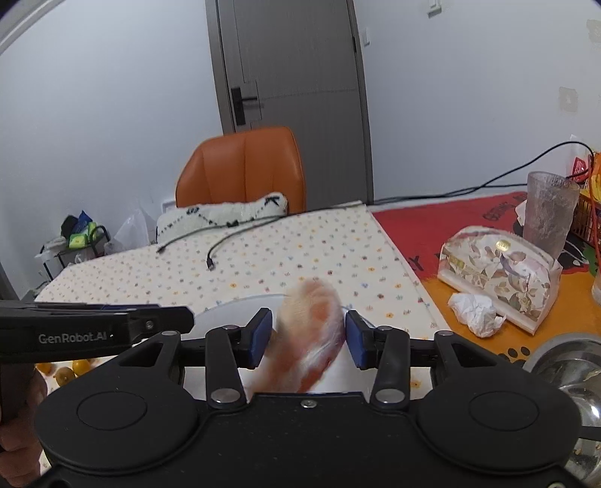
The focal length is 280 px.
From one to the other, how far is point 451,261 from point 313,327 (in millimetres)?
227

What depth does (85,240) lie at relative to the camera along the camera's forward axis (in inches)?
56.29

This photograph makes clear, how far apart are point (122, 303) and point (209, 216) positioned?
52.2 centimetres

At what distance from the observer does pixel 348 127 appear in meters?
1.624

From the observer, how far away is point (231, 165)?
0.899 metres

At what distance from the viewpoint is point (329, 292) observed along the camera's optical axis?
0.469 ft

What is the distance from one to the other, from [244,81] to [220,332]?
168.1cm

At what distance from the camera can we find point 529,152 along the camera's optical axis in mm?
532

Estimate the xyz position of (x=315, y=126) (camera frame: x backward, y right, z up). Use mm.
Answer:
(-1594, 40, 738)

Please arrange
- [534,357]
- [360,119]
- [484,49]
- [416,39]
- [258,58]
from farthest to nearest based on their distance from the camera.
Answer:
1. [360,119]
2. [258,58]
3. [416,39]
4. [484,49]
5. [534,357]

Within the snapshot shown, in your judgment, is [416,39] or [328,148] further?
[328,148]

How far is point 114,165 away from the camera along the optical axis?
4.789ft

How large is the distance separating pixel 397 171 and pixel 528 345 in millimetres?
1322

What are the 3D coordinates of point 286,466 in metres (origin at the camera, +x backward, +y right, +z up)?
(-0.038, -0.004, -0.038)

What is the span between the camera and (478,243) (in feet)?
0.837

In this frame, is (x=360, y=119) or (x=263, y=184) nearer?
(x=263, y=184)

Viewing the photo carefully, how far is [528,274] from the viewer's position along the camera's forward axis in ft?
0.669

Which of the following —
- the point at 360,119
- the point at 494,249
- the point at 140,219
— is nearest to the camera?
the point at 494,249

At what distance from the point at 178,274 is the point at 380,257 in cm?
30.0

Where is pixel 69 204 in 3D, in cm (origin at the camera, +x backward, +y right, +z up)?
(-147.5, -175.8, 31.5)

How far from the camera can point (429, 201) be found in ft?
1.722

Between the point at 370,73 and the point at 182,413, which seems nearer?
the point at 182,413

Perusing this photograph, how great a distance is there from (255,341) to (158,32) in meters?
1.922
